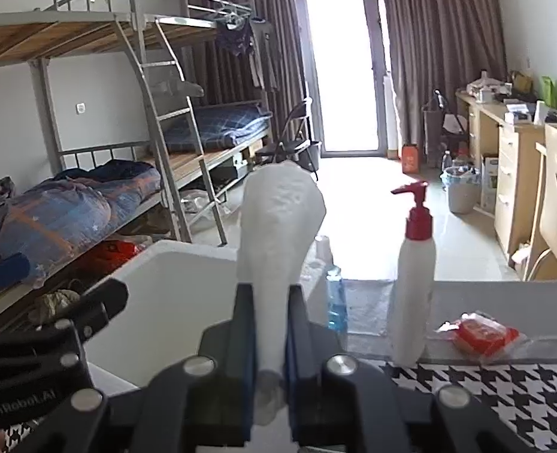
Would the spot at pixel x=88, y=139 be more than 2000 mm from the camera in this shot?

Yes.

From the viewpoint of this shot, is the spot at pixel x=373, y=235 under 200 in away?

Yes.

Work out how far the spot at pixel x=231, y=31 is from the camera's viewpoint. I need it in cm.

~264.7 cm.

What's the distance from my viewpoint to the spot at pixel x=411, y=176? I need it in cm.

~315.2 cm.

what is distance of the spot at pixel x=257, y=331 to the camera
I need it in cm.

~9.9 cm.

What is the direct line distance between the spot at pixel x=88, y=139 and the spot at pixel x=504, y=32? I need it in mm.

~3876 mm.

